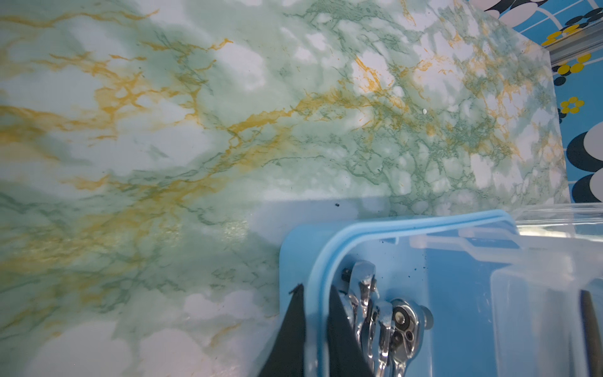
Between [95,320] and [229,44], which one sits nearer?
[95,320]

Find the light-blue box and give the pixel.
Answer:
(295, 258)

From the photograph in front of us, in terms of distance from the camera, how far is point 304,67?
0.161m

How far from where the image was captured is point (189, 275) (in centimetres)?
11.6

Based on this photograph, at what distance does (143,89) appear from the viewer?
114 mm

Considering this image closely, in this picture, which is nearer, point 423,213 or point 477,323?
point 477,323

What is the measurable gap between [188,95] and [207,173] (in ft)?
0.144

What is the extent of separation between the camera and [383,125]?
7.60 inches

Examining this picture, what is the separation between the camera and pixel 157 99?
11.6cm

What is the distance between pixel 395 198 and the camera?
192 mm

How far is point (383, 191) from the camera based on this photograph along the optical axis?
0.612 feet

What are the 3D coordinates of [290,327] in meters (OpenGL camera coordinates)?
(-0.008, -0.046, -0.068)

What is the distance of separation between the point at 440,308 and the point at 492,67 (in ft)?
1.032

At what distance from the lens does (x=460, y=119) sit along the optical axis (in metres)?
0.251

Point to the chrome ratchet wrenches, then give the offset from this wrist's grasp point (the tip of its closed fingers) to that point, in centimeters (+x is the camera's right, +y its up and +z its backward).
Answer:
(401,319), offset (6.3, -4.7, -5.9)

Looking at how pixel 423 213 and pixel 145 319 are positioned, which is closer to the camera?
pixel 145 319

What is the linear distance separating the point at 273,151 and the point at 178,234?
0.071m

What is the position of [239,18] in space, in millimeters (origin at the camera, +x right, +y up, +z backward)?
(-51, 98, -141)

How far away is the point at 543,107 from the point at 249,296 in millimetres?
549
